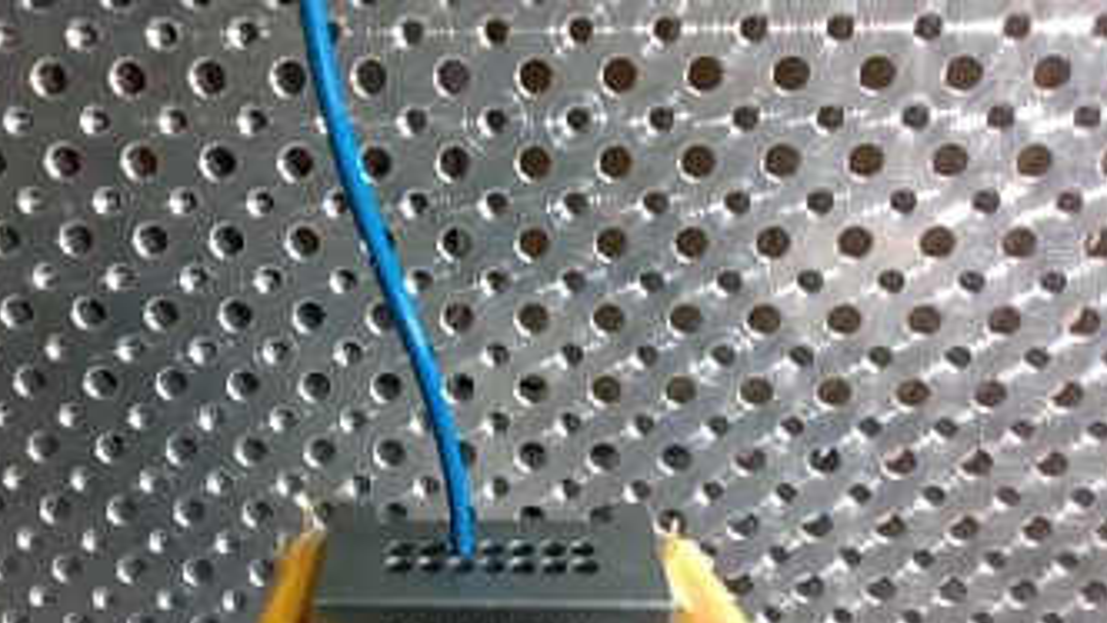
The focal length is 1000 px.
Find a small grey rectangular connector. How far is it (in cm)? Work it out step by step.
Location: (548, 608)
Opposite edges: (315, 591), (668, 591)
Size in the image = 668 − 315 = 353 px
True size ≈ 4.1 cm
Depth = focal length × true size ÷ size in the image = 1000 × 4.1 ÷ 353 = 11.6 cm
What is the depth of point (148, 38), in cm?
24.5
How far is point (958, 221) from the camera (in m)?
0.250
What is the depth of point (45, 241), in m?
0.266
